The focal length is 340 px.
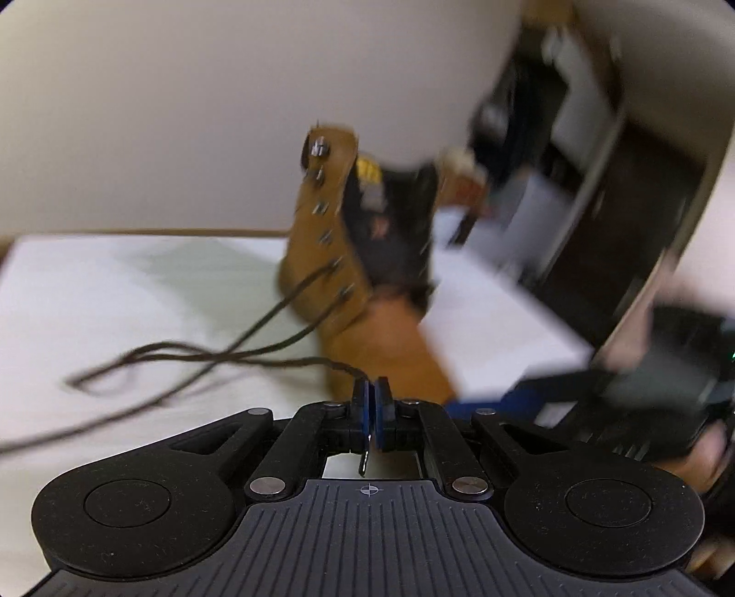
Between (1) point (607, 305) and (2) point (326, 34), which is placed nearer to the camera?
(2) point (326, 34)

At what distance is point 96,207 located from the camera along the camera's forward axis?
119.7 centimetres

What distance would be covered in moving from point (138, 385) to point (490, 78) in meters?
2.56

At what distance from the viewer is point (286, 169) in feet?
5.61

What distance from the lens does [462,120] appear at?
6.814 ft

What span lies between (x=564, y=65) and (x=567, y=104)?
35.9 cm

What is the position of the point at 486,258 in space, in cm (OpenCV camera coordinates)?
(93.8, -35.0, 263.8)

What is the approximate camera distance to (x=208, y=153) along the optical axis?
1.41 m

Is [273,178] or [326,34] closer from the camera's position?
[326,34]

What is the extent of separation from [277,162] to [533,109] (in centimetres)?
190.0

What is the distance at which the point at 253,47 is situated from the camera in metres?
1.15

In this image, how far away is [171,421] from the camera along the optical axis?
0.24 meters

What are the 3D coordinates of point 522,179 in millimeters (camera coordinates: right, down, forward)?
(1158, -938, 2314)

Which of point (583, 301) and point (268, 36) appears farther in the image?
point (583, 301)

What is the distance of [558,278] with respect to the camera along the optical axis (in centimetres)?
324.0

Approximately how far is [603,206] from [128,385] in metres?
3.79

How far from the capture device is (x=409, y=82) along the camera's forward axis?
1688 millimetres
